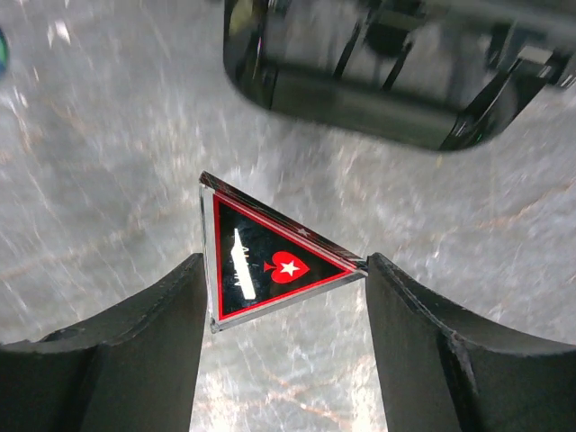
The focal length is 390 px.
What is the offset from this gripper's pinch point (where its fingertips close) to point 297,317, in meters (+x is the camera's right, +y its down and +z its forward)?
(0.006, 0.047, 0.096)

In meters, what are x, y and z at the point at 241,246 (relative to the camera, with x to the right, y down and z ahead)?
(-0.017, 0.011, 0.143)

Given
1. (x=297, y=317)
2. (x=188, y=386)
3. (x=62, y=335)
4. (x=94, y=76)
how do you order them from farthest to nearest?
(x=297, y=317)
(x=94, y=76)
(x=188, y=386)
(x=62, y=335)

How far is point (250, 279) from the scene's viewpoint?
0.15 meters

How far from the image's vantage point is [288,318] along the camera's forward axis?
246mm

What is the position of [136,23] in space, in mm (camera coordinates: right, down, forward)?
(-76, -96, 195)

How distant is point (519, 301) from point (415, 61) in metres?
0.16

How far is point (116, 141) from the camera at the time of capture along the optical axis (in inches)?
8.35

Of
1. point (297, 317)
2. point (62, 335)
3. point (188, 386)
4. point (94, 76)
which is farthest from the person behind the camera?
point (297, 317)

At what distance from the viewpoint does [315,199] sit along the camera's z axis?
222mm

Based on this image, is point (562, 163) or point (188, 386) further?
point (562, 163)

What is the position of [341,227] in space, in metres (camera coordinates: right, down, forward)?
(0.031, 0.007, 0.227)

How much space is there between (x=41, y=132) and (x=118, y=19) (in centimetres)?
7.4

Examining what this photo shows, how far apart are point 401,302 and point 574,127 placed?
183 millimetres

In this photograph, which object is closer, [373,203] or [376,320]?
[376,320]

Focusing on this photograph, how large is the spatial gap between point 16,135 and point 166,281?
162 mm

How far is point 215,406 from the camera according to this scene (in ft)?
0.87

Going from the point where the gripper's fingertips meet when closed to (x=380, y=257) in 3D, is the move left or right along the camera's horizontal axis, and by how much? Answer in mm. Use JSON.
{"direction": "right", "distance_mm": 32}

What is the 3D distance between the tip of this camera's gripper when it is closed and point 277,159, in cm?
8.2

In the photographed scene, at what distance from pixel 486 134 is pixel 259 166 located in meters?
0.12

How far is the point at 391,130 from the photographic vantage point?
0.19 m

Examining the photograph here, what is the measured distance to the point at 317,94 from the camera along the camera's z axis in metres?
0.18

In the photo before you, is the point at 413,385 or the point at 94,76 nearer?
the point at 413,385

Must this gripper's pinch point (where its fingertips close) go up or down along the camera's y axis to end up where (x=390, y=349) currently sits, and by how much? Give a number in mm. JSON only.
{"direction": "down", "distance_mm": 22}

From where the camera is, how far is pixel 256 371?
257 mm

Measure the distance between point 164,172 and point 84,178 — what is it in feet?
0.15

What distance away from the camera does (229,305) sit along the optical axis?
0.514 feet
